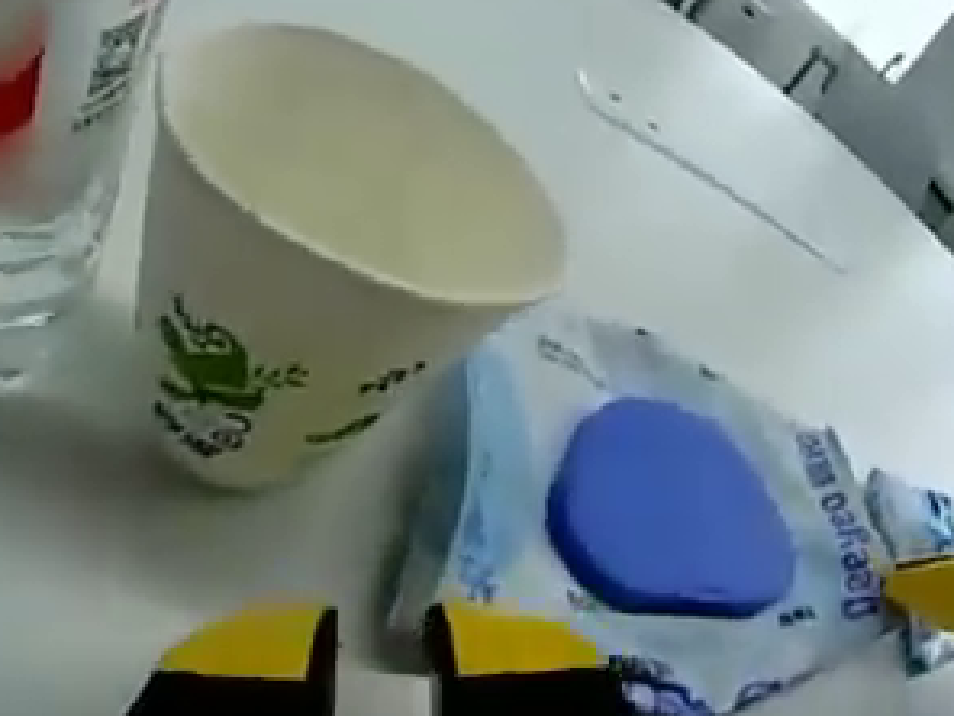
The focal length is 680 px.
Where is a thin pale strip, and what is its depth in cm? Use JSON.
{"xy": [720, 153], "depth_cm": 49.5}
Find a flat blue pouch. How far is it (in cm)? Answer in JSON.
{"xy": [675, 524], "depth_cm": 18.5}
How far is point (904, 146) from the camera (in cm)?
137.1
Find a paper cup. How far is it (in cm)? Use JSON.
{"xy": [333, 275], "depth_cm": 8.8}
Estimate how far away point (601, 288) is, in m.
0.273
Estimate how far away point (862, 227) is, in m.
0.658
